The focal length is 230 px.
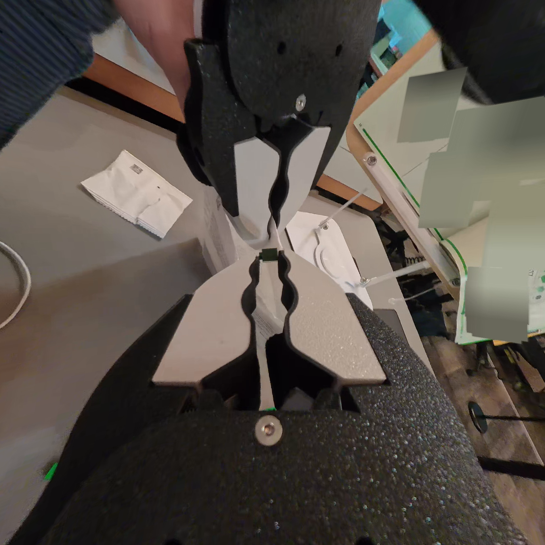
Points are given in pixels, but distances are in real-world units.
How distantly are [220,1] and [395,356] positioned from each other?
0.393 feet

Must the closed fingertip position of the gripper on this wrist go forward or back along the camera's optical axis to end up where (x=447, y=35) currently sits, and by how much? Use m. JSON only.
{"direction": "back", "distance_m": 0.100}

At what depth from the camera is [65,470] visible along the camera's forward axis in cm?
4.7

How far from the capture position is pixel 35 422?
6.15 inches

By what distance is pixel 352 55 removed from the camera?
0.099m

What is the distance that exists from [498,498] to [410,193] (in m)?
2.766

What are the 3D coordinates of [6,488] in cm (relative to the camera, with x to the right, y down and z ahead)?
(-16.3, 13.2, 14.0)

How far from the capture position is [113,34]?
282mm

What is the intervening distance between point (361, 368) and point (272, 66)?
0.107 m

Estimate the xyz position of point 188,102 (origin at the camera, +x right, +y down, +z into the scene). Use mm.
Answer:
(-32, -65, 88)

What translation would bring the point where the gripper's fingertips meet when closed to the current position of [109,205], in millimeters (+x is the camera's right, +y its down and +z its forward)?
(-170, -61, 98)

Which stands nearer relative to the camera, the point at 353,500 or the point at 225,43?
the point at 353,500

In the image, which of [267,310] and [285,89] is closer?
[285,89]

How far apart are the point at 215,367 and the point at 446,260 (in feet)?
1.088

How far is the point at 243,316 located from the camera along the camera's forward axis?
84mm

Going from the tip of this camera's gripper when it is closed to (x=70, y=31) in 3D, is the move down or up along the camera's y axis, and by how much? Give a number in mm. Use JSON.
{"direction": "up", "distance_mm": 93}

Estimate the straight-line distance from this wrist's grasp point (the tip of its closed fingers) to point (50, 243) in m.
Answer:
0.203

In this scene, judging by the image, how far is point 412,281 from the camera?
189.3 centimetres

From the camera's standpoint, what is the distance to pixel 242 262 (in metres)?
0.116

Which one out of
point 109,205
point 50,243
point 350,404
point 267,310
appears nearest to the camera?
point 350,404

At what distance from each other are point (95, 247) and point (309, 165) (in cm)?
21.4

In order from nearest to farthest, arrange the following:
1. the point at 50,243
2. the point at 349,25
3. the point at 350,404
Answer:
the point at 350,404
the point at 349,25
the point at 50,243

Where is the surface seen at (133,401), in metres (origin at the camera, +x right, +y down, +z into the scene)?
(-0.036, 0.033, 0.059)

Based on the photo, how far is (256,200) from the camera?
13.0 cm

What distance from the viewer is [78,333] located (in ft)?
0.616

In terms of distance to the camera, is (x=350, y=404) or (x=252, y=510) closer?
(x=252, y=510)

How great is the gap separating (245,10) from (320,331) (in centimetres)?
10.1
